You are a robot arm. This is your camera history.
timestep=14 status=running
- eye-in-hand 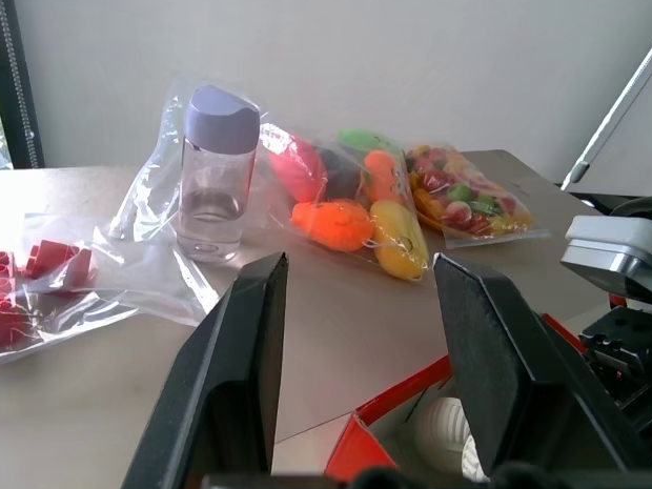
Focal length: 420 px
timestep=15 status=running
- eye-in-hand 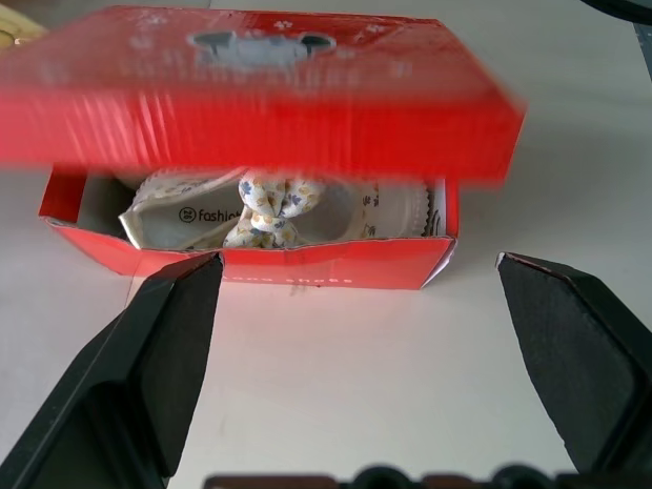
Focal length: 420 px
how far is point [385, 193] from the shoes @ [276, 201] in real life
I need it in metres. Around 0.07 m
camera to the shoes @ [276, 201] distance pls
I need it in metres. Around 0.19 m
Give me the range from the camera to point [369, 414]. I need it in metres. Around 0.22 m
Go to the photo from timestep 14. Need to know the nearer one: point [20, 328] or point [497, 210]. Point [20, 328]
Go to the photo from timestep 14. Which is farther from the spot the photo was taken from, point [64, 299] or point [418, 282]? Point [418, 282]
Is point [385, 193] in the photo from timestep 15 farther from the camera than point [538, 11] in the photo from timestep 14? Nope
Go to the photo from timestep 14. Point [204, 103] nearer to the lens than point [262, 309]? Nope
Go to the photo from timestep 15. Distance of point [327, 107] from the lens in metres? Around 0.12 m
